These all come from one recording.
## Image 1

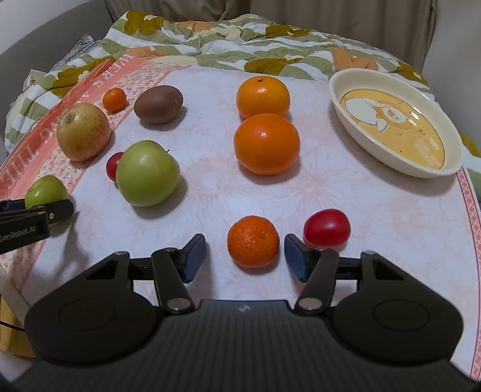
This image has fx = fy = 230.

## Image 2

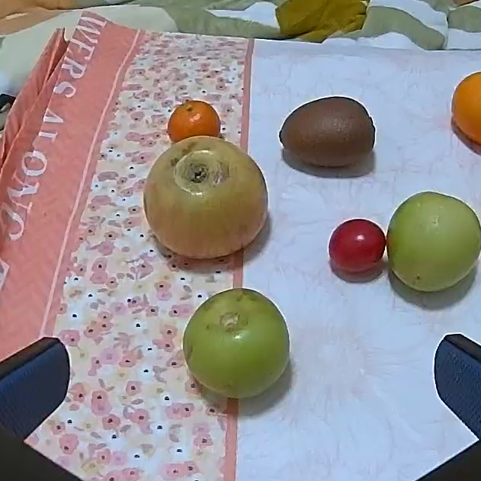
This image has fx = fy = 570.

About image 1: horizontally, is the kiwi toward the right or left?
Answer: Left
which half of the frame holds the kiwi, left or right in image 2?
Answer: Right
